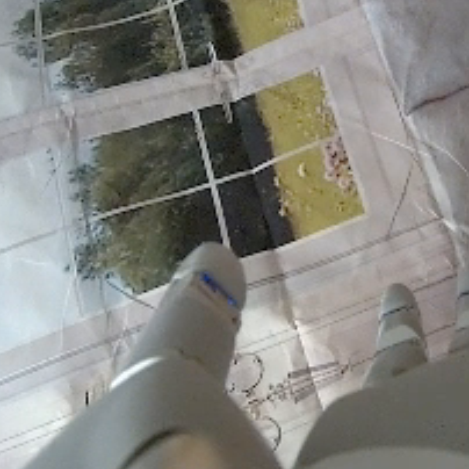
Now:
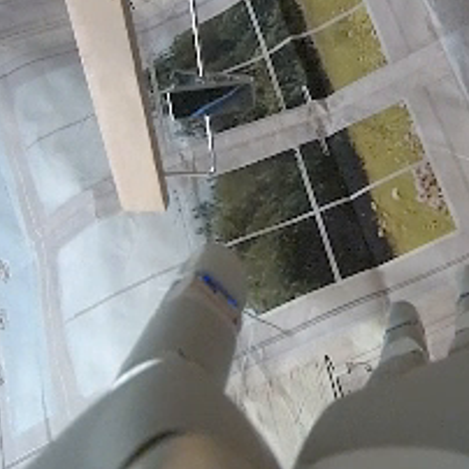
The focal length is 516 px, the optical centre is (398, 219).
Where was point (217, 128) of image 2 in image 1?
[104, 83]
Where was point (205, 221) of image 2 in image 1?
[82, 186]
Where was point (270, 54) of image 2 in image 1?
[175, 5]
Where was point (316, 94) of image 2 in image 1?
[224, 53]
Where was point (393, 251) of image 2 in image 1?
[294, 233]
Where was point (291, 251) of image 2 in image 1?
[179, 226]
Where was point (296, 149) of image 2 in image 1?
[195, 113]
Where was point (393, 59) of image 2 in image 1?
[311, 22]
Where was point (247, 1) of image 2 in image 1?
out of view
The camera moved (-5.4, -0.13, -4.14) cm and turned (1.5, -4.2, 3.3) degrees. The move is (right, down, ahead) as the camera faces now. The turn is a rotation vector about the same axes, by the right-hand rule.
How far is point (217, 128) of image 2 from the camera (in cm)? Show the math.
In image 1: (104, 83)
Lens distortion: small, but non-square pixels can throw off triangulation
Depth by eye ≈ 56.2 cm
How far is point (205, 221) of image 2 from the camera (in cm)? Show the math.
In image 1: (82, 186)
Lens distortion: small
Corrected for the turn = (82, 186) rotated by (-1.5, 4.2, -3.3) degrees = (131, 217)
Disparity in x = 131 - 205 = -74 px
Pixels from centre = 131 - 398 = -267 px
Depth = (focal length × move right - pixels from centre × move ahead) / disparity = (516 × (-5.4) - (-267) × (-4.14)) / (-74) = (-2786.4 - 1105.38) / (-74) = -3891.78 / (-74) = 52.6 cm
